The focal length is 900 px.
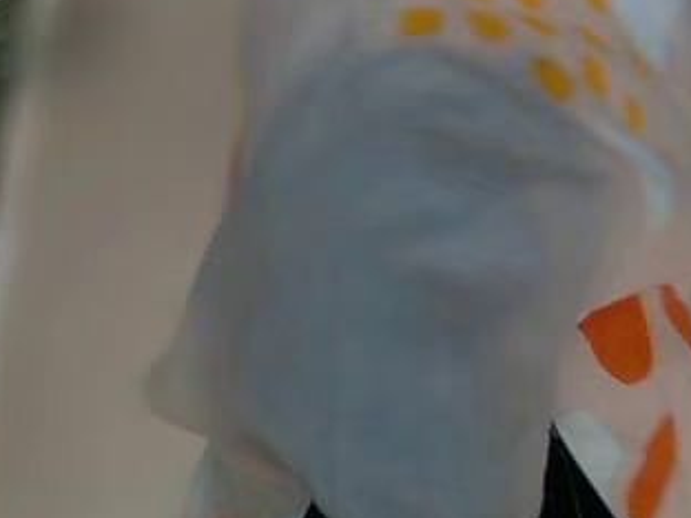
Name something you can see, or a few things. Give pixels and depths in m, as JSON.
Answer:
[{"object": "pillow", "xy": [428, 304], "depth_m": 0.079}]

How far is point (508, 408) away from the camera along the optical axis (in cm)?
7.4

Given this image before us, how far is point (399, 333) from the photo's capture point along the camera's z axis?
7.8cm

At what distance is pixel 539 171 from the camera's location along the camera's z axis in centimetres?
11.2

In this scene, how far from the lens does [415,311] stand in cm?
7.9

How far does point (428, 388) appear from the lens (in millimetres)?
74

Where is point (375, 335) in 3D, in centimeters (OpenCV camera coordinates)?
(0.3, 0.7, 7.9)

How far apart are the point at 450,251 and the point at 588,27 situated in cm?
8.9

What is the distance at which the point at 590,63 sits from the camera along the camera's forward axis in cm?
14.9

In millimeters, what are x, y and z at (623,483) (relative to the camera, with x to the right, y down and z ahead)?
(36, 29, 116)

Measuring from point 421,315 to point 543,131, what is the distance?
5.4 centimetres

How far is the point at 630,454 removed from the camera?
12.2 centimetres

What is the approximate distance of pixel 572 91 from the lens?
0.139 meters
